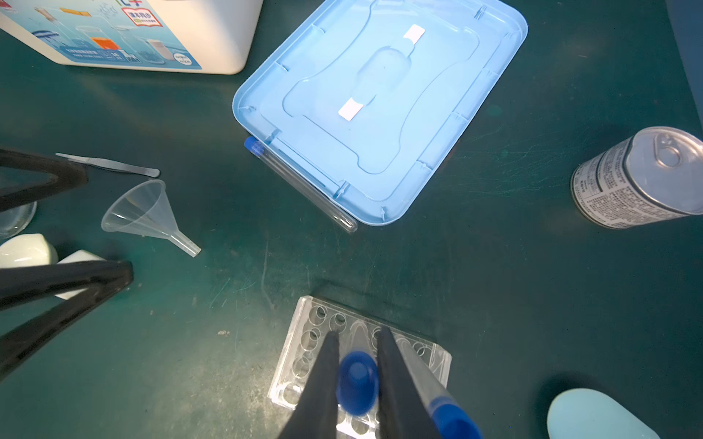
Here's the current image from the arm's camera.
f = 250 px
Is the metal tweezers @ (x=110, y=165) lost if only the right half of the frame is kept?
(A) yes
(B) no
A
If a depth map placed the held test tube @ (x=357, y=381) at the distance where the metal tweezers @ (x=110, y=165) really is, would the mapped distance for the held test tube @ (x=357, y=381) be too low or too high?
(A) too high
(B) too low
A
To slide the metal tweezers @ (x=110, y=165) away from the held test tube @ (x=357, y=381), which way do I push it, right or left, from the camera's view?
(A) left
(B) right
A
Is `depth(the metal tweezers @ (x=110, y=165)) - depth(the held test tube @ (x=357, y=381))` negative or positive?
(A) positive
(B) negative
A
